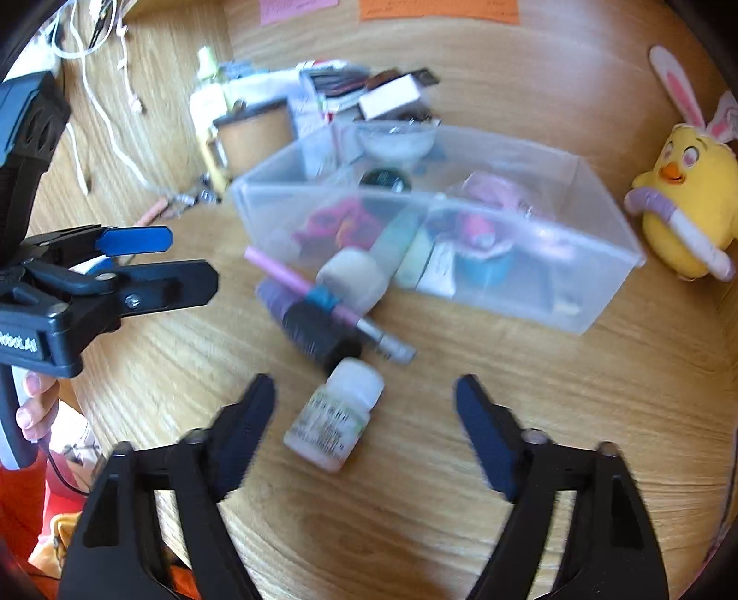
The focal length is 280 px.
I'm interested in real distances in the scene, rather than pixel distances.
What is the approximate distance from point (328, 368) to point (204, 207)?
0.326 metres

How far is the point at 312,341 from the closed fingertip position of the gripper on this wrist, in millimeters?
36

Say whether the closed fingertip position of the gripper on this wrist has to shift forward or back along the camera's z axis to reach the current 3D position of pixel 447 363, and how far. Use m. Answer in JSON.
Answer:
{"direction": "forward", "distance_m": 0.025}

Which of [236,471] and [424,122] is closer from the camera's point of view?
[236,471]

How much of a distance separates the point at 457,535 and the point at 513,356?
10.4 centimetres

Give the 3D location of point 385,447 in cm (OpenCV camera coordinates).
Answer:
(1.1, 6.9, 12.8)

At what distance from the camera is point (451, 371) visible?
15.1 centimetres

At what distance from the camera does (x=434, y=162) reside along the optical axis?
0.840ft

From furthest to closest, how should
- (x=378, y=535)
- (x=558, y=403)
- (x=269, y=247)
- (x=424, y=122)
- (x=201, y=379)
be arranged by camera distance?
(x=424, y=122) → (x=269, y=247) → (x=201, y=379) → (x=558, y=403) → (x=378, y=535)

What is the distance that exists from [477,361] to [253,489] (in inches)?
5.52

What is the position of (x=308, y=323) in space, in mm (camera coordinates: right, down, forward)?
(-30, 9, 151)

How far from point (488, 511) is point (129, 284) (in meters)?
0.174

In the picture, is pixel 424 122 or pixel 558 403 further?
pixel 424 122

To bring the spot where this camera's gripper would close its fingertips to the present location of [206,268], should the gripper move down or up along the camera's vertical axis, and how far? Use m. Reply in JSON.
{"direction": "up", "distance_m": 0.052}

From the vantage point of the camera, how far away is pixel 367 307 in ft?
0.552

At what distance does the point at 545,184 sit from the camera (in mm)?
217

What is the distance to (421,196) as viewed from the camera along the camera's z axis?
0.432 ft

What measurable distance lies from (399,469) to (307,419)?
51mm

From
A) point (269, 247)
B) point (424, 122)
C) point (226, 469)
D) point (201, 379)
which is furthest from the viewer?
point (424, 122)

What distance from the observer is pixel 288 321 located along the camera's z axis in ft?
0.517

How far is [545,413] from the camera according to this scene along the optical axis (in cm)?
12.5

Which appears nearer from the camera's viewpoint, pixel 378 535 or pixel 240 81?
pixel 378 535

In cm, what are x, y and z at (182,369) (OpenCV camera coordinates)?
(-12.6, 4.3, 16.8)

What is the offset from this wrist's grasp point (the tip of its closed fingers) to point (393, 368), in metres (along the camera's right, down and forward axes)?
(0.016, -0.002, 0.027)

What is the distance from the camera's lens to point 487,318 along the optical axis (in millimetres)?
171

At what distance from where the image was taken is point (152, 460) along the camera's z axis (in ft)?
0.184

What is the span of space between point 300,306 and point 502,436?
0.126 meters
